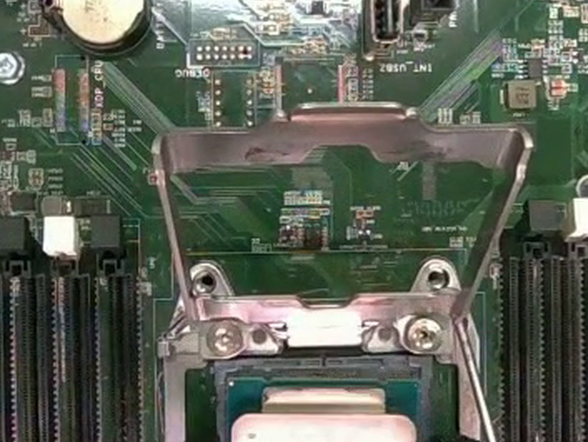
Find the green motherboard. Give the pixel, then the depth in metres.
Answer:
[255, 0], 0.158 metres

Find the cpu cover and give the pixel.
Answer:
(340,120)

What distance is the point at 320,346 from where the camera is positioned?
158mm

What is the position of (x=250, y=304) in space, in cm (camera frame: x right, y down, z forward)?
(-1.0, 2.0, 15.6)

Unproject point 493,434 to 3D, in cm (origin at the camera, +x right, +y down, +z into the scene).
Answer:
(4.8, 5.1, 16.1)

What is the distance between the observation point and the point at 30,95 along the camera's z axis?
0.156 meters

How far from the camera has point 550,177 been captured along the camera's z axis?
0.531ft

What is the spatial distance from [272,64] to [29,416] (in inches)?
4.00

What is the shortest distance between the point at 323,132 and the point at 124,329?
6.7cm

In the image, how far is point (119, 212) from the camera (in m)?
0.158

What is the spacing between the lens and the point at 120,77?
0.516 feet

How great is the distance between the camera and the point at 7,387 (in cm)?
15.5

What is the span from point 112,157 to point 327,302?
62 millimetres

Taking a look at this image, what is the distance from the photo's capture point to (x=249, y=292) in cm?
15.9

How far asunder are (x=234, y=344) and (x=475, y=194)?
6.8cm

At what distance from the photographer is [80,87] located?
157mm
